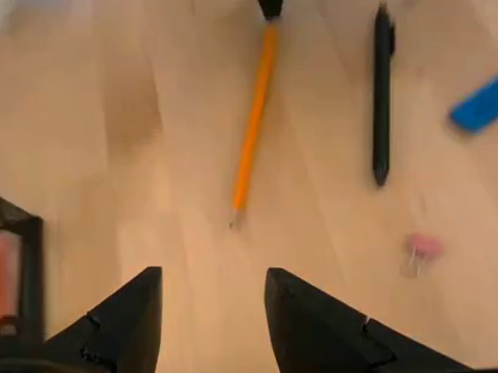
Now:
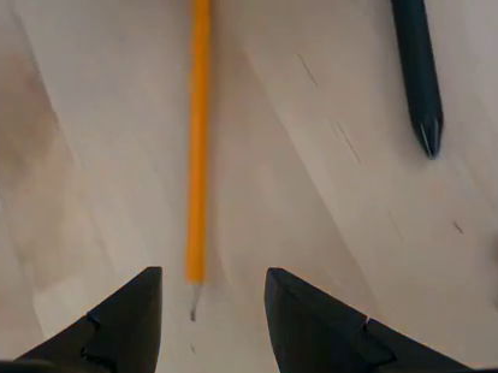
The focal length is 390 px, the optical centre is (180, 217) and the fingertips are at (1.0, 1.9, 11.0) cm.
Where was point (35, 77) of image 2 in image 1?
[153, 97]
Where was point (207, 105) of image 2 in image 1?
[258, 128]
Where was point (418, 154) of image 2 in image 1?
[372, 186]
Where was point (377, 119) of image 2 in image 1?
[354, 163]
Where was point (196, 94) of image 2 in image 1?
[254, 122]
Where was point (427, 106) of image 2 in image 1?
[382, 161]
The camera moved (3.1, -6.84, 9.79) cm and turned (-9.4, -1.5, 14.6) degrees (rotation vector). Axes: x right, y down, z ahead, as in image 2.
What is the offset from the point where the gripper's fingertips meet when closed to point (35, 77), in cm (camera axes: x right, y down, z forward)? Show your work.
In image 1: (153, 97)
Lens distortion: small
With the camera's turn undone = (153, 97) rotated by (9.4, 1.5, -14.6) degrees = (122, 34)
Parallax in x = 122 - 35 = 87 px
Pixels from centre = 122 - 180 = -58 px
Depth = (focal length × move right - pixels from centre × move ahead) / parallax = (390 × 3.1 - (-58) × 9.79) / 87 = (1209 - (-567.82)) / 87 = 1776.82 / 87 = 20.4 cm
Right of the camera = (x - centre x) × depth / focal length = (35 - 180) × 20.4 / 390 = -7.6 cm
Down from the camera = (y - centre y) × depth / focal length = (77 - 217) × 20.4 / 390 = -7.3 cm
From the fingertips = (right, down, depth) - fingertips = (-7.6, -7.3, 20.4) - (1.0, 1.9, 11.0) = (-8.6, -9.2, 9.4) cm
Would the fingertips close on that exact spot? no
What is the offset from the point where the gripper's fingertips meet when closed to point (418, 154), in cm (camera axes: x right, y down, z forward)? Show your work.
In image 1: (372, 186)
Lens distortion: small
With the camera's turn undone = (372, 186) rotated by (9.4, 1.5, -14.6) degrees = (369, 68)
Parallax in y = 68 - 154 = -86 px
Pixels from centre = 68 - 217 = -149 px
Depth = (focal length × move down - pixels from centre × move ahead) / parallax = (390 × (-6.84) - (-149) × 9.79) / (-86) = (-2667.6 - (-1458.71)) / (-86) = -1208.89 / (-86) = 14.1 cm
Right of the camera = (x - centre x) × depth / focal length = (418 - 180) × 14.1 / 390 = 8.6 cm
Down from the camera = (y - centre y) × depth / focal length = (154 - 217) × 14.1 / 390 = -2.3 cm
From the fingertips = (right, down, depth) - fingertips = (8.6, -2.3, 14.1) - (1.0, 1.9, 11.0) = (7.6, -4.2, 3.1) cm
Would the fingertips close on that exact spot? no
